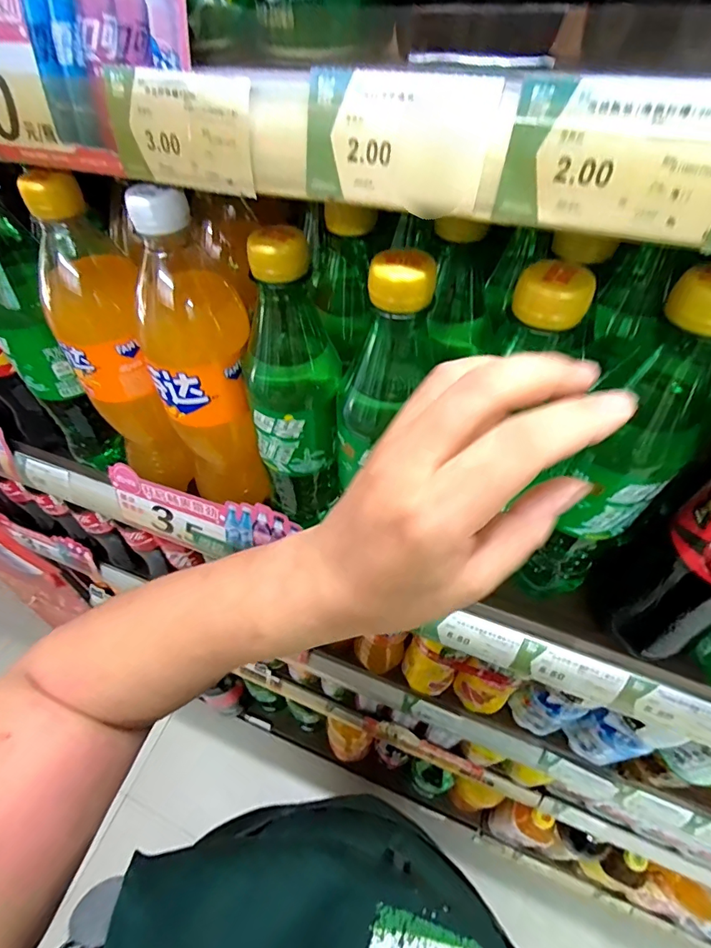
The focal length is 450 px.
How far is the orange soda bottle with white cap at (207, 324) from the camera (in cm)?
31.4
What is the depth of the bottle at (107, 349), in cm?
32.0
